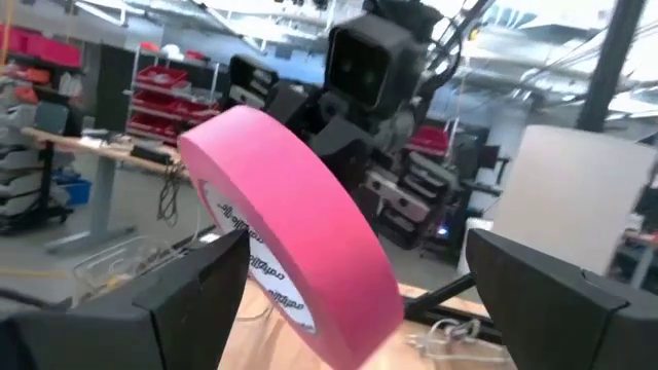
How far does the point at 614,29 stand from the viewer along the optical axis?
0.607 metres

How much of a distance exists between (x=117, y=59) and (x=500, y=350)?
562.3cm

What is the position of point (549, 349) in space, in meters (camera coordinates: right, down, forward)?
(0.048, 0.036, 0.073)

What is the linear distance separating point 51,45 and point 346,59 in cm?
307.6

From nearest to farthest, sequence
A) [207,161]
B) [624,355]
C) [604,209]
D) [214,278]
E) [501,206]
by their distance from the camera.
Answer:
[624,355], [214,278], [207,161], [604,209], [501,206]

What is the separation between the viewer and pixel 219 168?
0.101 m

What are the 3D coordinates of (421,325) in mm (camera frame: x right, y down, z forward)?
(183, 281, 679)

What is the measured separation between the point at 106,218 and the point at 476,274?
317.5 centimetres

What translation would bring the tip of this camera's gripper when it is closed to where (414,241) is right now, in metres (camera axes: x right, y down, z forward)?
(0.043, 0.014, 0.102)

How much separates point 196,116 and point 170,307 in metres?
5.077

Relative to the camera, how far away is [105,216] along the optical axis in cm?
265.5

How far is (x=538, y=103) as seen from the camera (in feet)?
14.810

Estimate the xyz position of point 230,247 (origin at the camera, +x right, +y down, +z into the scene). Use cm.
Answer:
(-2.7, 1.6, 9.0)

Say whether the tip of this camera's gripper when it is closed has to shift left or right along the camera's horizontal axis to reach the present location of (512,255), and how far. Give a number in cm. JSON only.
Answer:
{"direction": "right", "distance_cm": 3.6}

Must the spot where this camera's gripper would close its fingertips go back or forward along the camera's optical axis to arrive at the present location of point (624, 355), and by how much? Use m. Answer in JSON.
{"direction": "back", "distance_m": 0.053}

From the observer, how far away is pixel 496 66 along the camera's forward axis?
4571 millimetres

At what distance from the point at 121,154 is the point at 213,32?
376.4 cm

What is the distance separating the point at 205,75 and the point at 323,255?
528.7 cm

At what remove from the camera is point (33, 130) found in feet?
7.117

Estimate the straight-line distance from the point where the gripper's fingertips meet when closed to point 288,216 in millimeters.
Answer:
29

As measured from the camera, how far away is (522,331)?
3.19 inches

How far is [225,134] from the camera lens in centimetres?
10.8

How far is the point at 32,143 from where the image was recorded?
7.820 feet

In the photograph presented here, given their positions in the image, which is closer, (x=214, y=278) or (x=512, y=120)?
(x=214, y=278)

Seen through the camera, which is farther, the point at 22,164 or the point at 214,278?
the point at 22,164

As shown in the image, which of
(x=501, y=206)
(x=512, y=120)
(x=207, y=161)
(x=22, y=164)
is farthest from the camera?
(x=512, y=120)

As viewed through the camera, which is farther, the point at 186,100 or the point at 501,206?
the point at 186,100
